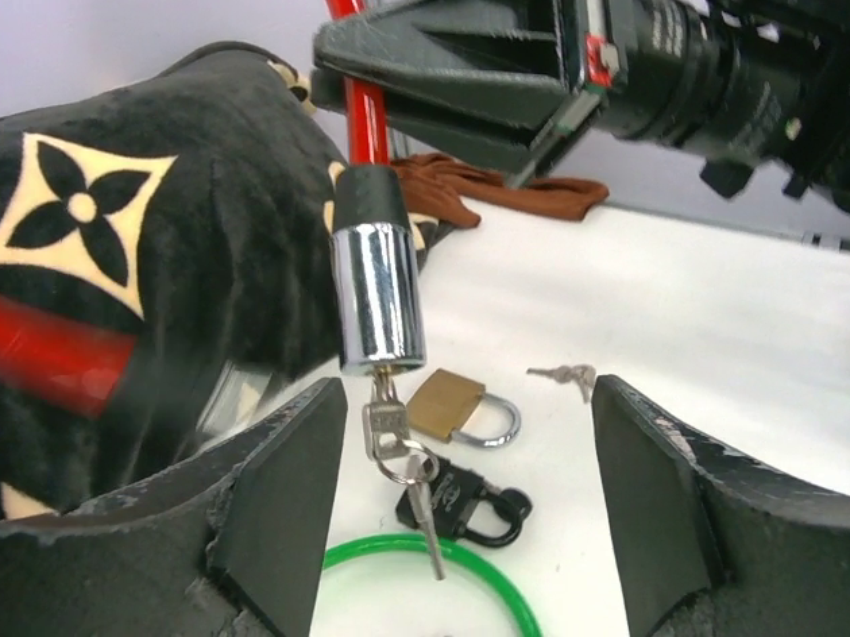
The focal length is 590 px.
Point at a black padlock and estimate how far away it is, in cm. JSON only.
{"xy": [462, 489], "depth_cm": 43.5}
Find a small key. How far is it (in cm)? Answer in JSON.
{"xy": [382, 414], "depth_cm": 16.1}
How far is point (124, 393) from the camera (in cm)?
43.2
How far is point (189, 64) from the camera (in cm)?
63.1
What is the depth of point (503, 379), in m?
0.549
